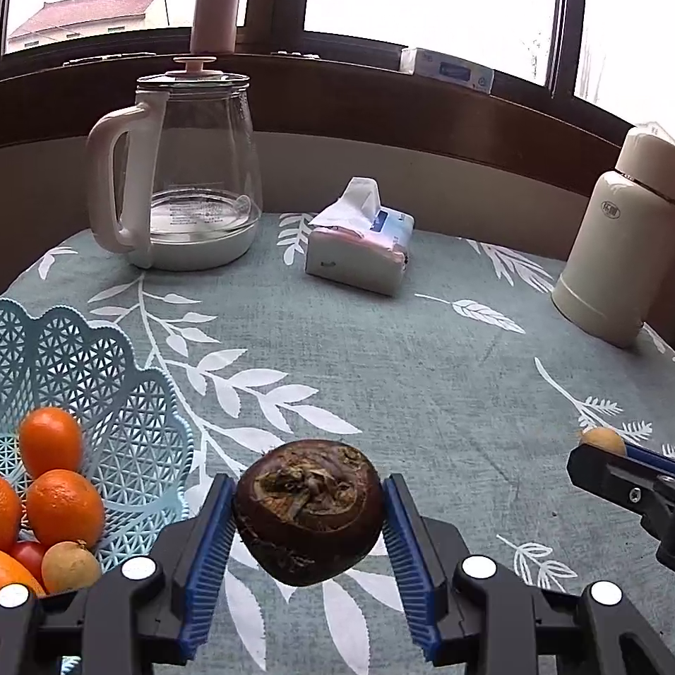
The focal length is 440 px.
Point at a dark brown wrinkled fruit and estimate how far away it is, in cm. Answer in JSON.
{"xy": [308, 503], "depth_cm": 10.4}
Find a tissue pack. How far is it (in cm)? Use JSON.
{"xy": [359, 241], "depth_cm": 38.6}
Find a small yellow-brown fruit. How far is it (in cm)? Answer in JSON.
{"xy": [72, 567], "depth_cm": 13.8}
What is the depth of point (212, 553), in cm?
9.0
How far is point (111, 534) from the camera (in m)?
0.179
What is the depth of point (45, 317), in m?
0.221
